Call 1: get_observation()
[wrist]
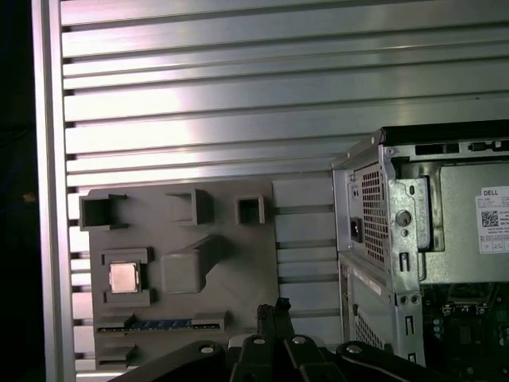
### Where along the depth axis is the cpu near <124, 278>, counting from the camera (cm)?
About 35.5 cm from the camera.

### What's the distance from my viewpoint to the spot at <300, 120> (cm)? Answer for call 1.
About 36.8 cm from the camera.

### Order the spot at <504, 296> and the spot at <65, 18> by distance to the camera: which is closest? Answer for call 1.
The spot at <504, 296> is nearer.

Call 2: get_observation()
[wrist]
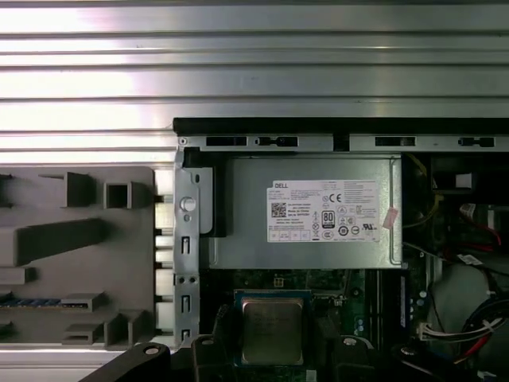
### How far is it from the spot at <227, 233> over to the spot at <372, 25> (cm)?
roughly 32.4 cm

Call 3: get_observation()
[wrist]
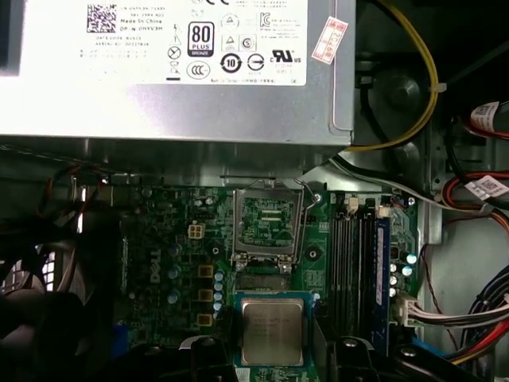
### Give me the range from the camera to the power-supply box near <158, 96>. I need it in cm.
I'd estimate 10.5 cm.

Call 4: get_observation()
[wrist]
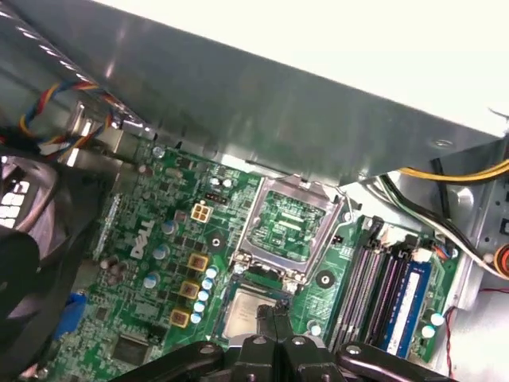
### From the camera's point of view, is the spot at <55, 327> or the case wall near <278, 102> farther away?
The spot at <55, 327> is further away.

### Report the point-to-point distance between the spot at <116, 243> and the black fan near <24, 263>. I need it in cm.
Best guess: 9.2 cm.

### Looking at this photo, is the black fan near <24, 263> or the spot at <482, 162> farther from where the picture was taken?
The spot at <482, 162> is further.

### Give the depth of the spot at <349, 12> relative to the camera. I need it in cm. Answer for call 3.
I'd say 10.4 cm.

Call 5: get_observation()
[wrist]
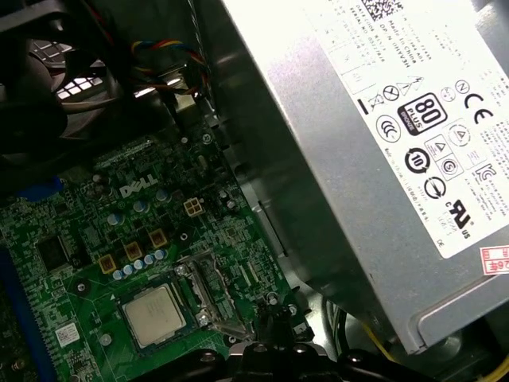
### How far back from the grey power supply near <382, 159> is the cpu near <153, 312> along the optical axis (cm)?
12.1 cm farther.

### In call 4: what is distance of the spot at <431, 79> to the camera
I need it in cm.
Approximately 6.8 cm.

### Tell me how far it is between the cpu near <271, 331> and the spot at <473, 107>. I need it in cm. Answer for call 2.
It's about 37.8 cm.

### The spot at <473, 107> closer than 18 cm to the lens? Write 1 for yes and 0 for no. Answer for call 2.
0

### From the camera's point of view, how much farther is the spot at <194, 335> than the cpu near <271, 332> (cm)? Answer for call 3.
The spot at <194, 335> sits 9.4 cm further back.

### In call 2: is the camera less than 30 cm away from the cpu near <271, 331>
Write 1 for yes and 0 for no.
1

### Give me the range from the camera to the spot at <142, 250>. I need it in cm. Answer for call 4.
Close to 20.6 cm.

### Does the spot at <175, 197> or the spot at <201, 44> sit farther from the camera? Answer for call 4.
The spot at <175, 197> is deeper.

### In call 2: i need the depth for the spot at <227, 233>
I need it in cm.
21.7 cm.

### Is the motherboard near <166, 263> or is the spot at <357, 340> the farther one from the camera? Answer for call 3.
The motherboard near <166, 263>.

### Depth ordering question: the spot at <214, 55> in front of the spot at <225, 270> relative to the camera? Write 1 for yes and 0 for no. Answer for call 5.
1

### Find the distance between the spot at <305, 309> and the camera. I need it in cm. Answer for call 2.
15.4 cm from the camera.

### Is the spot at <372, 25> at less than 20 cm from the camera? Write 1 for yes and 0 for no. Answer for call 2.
0

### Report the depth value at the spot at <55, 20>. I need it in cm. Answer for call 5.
8.6 cm, roughly.

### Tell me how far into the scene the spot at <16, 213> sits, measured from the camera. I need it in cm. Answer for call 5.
Approximately 21.4 cm.

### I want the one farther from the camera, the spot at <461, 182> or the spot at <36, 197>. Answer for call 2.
The farther one is the spot at <36, 197>.

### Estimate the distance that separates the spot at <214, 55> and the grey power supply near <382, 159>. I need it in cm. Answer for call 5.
Looks like 8.7 cm.

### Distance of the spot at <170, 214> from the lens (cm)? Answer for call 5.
That's 21.8 cm.

